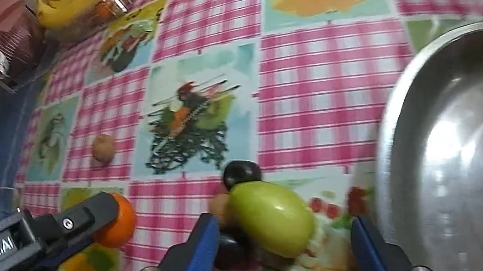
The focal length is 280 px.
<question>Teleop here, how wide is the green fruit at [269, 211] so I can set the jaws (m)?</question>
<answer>Something like 0.034m.</answer>
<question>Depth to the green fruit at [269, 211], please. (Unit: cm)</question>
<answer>Looks like 14.6cm.</answer>
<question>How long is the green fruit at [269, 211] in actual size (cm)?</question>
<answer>Looks like 5.1cm.</answer>
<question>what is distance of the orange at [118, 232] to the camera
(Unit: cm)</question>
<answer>Close to 14.6cm.</answer>
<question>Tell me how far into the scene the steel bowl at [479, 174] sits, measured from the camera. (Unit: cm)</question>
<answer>15.4cm from the camera.</answer>
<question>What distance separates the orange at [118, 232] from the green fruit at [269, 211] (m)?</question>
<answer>~0.095m</answer>
